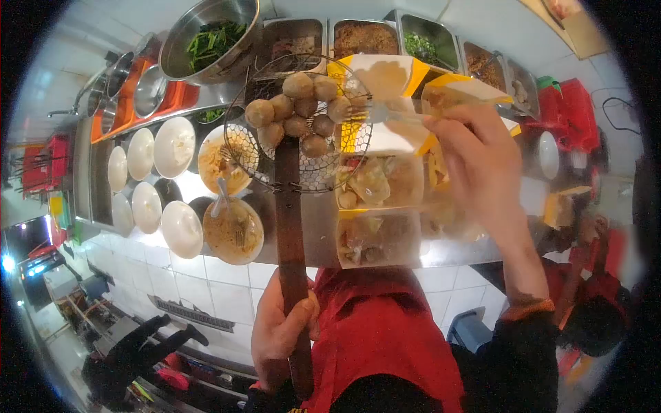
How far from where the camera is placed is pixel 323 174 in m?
0.298

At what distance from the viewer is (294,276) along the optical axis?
0.237 metres

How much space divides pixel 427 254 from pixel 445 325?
5.257 feet

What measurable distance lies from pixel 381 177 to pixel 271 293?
12.52 inches

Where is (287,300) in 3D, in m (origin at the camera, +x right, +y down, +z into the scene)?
(-0.045, 0.108, 0.229)

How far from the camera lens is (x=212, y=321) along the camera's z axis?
5.131 feet

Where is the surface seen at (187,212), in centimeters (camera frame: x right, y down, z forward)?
(-38.3, 1.4, 49.8)

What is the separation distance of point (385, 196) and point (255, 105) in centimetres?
31.6

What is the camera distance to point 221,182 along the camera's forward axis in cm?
42.8

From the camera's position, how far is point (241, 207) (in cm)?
45.9

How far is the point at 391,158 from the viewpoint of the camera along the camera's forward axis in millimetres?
427

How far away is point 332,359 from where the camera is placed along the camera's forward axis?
10.50 inches

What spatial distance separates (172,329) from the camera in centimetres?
144.1

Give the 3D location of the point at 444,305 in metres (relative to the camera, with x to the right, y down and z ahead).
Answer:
(1.005, 0.833, 1.458)

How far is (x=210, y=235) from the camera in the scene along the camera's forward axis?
455 mm
